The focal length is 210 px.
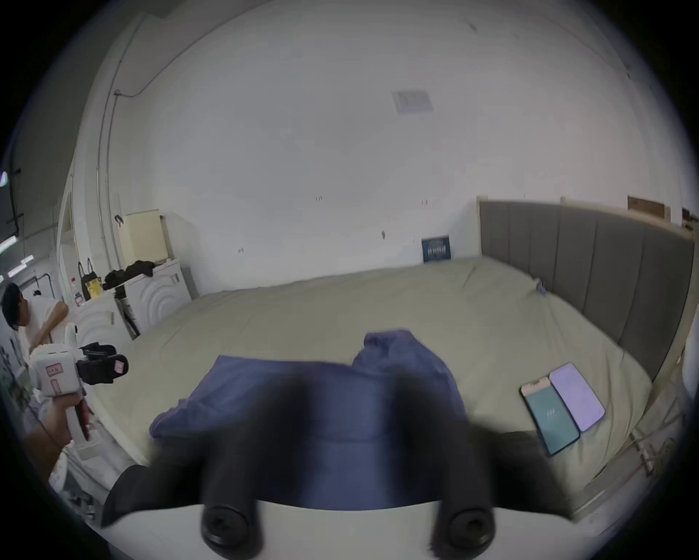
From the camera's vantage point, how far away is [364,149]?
1035 millimetres

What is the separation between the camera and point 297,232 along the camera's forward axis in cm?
124.4

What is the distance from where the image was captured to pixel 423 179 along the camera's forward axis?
105.5 cm

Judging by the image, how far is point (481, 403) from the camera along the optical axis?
0.943 ft

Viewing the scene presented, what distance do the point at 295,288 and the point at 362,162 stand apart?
0.81 metres

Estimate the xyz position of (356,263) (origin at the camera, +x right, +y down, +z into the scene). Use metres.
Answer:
(0.041, -0.102, 1.268)

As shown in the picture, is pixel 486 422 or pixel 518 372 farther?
pixel 518 372

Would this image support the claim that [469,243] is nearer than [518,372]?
No

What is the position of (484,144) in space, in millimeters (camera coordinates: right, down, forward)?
(832, -832, 913)

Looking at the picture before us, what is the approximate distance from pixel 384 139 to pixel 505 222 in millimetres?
789

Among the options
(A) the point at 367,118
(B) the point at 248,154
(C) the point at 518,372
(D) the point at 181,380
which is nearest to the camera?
(C) the point at 518,372

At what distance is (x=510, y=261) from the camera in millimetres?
728

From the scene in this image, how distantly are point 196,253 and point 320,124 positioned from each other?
1350mm

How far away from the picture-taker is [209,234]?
132.0 cm

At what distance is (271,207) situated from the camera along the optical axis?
3.968 ft

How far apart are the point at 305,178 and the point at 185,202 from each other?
1074 mm

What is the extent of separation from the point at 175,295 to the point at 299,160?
1338mm

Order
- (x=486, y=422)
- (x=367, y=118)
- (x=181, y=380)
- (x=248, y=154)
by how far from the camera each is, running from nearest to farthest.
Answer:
(x=486, y=422) → (x=181, y=380) → (x=367, y=118) → (x=248, y=154)

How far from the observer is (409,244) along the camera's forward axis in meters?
1.19

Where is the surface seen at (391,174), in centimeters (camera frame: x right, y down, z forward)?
(24.2, -60.5, 107.0)

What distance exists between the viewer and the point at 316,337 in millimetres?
614

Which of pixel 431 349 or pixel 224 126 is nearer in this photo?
pixel 431 349

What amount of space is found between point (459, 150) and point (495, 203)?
431 millimetres
